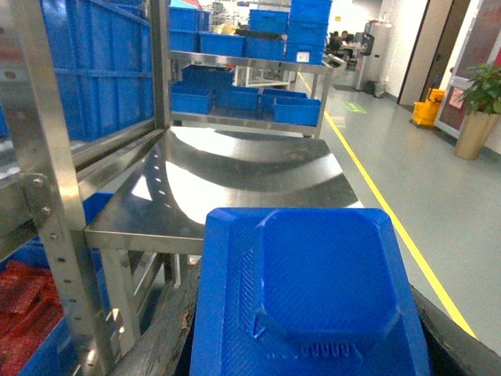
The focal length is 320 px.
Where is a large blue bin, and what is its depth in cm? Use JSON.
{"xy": [305, 295], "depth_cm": 6.4}
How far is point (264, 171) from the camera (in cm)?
84.0
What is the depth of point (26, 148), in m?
0.432
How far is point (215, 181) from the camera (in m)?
0.770
